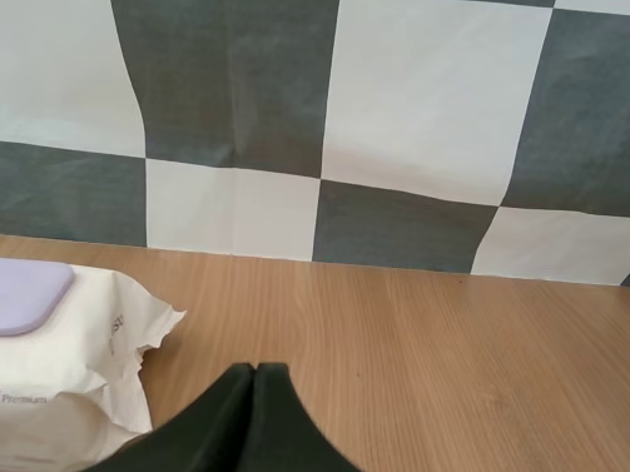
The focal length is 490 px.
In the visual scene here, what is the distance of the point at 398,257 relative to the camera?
0.461m

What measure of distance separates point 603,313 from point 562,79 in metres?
0.211

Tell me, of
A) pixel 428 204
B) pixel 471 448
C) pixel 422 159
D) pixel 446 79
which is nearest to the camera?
pixel 471 448

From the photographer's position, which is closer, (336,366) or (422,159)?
(336,366)

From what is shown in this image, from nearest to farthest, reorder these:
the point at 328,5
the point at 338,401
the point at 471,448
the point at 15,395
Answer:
the point at 15,395 → the point at 471,448 → the point at 338,401 → the point at 328,5

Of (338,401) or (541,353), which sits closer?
(338,401)

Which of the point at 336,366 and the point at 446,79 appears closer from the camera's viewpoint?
the point at 336,366

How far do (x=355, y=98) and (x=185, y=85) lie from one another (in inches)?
5.12

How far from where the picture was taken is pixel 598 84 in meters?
0.372

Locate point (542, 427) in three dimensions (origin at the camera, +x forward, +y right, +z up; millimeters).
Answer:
(305, 145, -123)

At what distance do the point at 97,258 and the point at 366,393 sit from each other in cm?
26.5

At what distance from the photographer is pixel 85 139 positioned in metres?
0.416

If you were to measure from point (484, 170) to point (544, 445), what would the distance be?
21.4cm

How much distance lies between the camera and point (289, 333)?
0.363 metres

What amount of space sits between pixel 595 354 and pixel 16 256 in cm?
48.7

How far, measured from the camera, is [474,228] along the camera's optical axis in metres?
0.439

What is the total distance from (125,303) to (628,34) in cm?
39.8

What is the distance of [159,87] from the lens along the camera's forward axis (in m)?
0.377

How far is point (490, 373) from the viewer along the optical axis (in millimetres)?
345

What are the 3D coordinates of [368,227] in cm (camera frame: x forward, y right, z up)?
(44.5, 4.9, 0.8)

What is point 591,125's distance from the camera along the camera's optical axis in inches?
15.20

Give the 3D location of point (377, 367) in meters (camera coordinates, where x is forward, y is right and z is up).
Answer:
(0.339, 0.044, -0.093)

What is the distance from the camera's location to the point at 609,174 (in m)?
0.405
